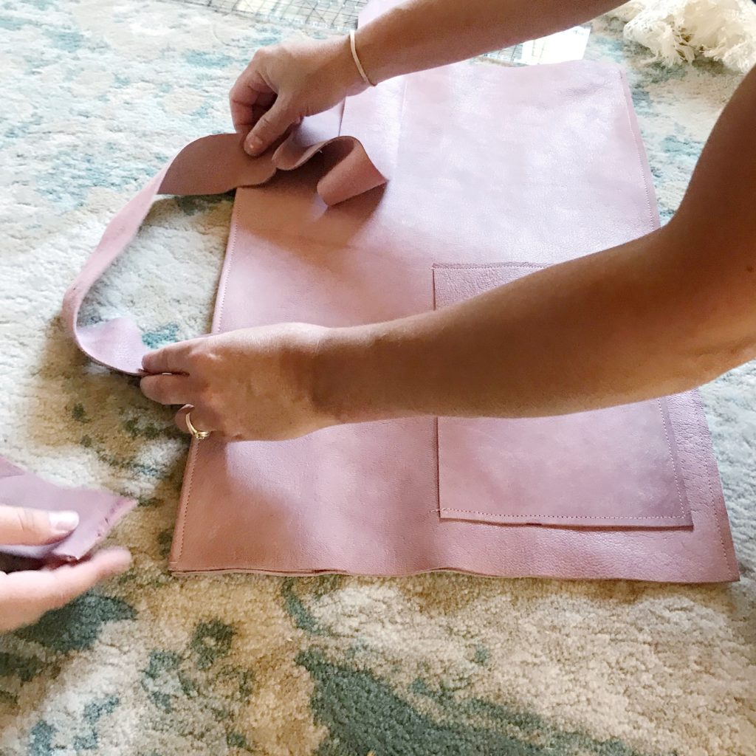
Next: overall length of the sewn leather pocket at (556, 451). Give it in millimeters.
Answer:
267
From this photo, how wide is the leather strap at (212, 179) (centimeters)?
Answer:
3.9
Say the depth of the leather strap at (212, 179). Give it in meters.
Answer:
0.985
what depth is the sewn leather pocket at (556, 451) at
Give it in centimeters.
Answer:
86.1
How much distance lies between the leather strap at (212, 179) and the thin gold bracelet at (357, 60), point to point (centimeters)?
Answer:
17.4
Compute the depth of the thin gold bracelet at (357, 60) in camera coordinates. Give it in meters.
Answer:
0.935
